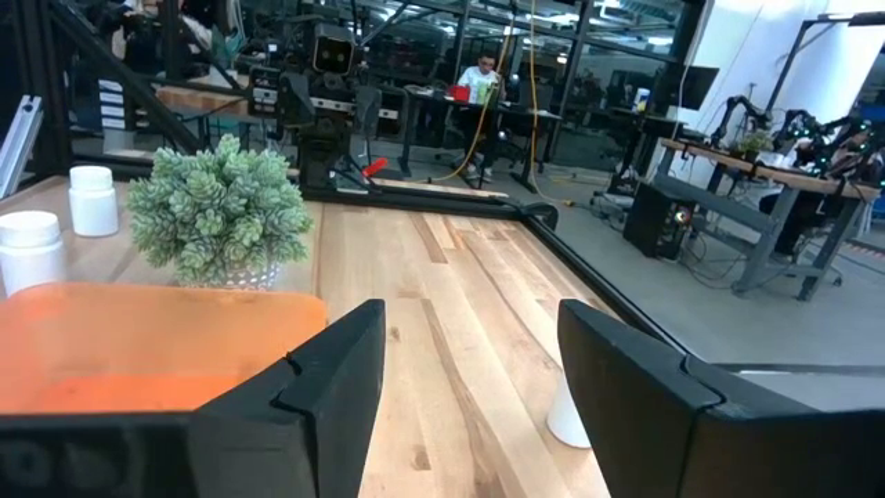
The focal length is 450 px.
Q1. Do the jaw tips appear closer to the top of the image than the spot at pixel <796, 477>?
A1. Yes.

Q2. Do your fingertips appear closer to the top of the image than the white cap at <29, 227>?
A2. No.

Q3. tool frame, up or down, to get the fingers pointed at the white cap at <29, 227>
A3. Down.

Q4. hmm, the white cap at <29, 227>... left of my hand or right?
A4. Left.

